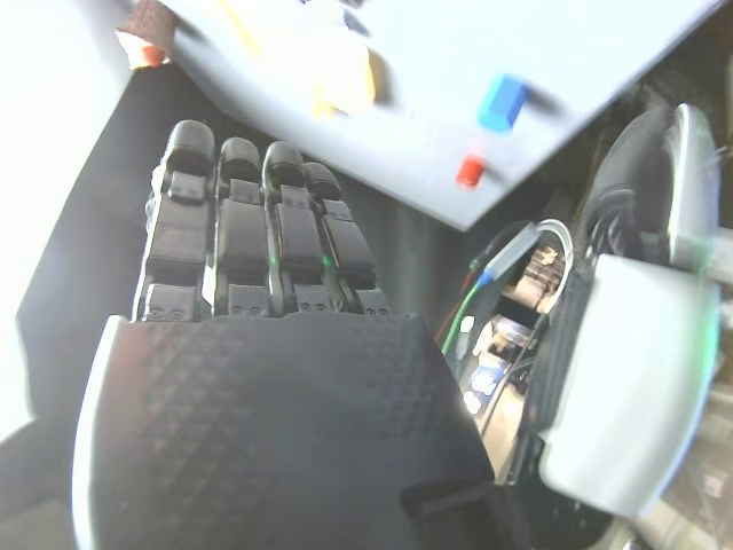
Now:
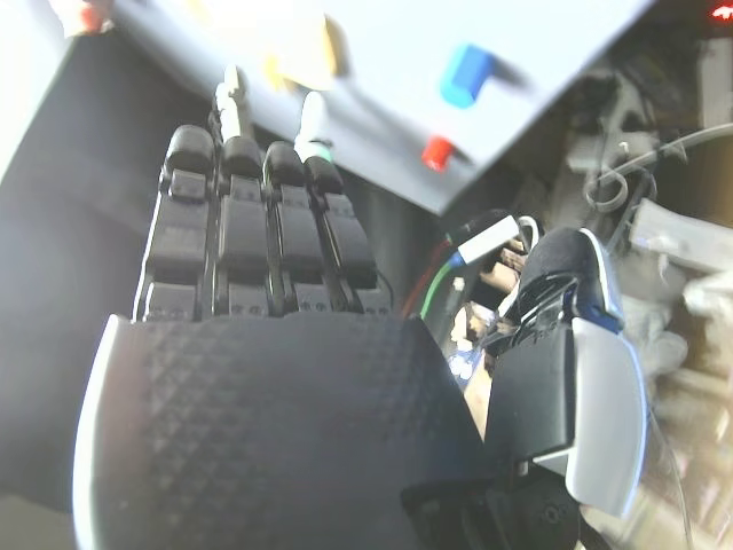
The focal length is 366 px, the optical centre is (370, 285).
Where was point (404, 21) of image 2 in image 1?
[445, 54]
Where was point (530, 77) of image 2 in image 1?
[563, 102]
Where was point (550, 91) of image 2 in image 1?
[581, 113]
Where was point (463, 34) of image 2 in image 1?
[499, 66]
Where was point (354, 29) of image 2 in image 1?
[396, 61]
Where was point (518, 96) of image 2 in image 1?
[551, 120]
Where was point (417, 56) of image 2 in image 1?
[455, 85]
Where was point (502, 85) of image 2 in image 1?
[536, 110]
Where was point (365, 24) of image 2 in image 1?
[407, 57]
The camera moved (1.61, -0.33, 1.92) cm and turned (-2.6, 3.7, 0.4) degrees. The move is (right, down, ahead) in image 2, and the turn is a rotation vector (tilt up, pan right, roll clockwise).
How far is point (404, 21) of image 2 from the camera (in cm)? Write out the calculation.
In image 1: (445, 54)
Lens distortion: too large to triangulate
Depth by eye ≈ 27.8 cm
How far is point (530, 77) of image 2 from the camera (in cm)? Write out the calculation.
In image 1: (563, 102)
Lens distortion: small
Corrected for the turn = (563, 102) rotated by (2.6, -3.7, -0.4) degrees = (537, 86)
Disparity in y = 86 - 77 = 9 px, too small to triangulate
Depth by eye ≈ 27.8 cm
